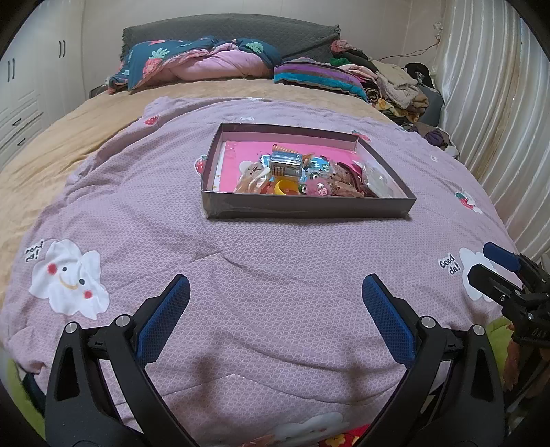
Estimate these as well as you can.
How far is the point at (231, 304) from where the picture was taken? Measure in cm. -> 17 cm
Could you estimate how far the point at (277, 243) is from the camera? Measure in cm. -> 23 cm
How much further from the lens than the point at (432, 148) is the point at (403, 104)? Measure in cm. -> 77 cm
